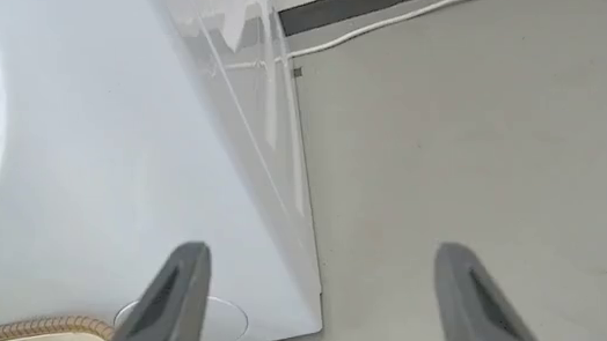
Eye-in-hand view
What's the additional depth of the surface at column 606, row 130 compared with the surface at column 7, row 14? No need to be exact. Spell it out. Thirty-six centimetres.
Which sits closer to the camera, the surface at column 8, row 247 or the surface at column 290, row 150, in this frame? The surface at column 8, row 247.
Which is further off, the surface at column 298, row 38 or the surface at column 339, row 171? The surface at column 298, row 38.
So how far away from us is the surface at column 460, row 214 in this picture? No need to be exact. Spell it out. Sixty centimetres.
